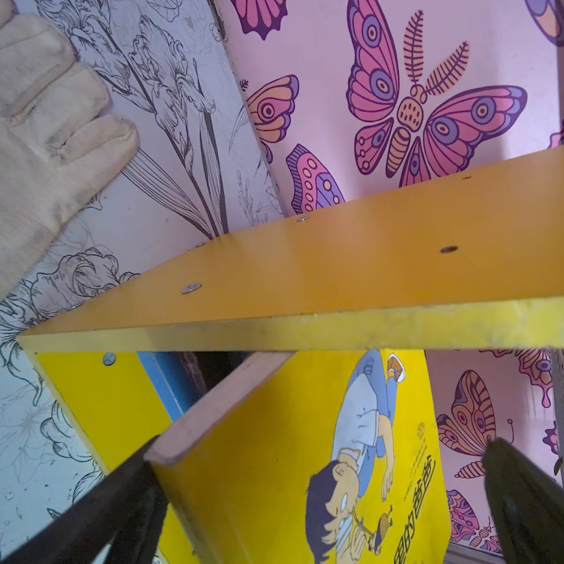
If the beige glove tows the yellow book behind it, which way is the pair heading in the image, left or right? left
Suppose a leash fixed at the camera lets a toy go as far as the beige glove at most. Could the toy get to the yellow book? yes
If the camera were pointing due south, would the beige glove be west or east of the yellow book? east
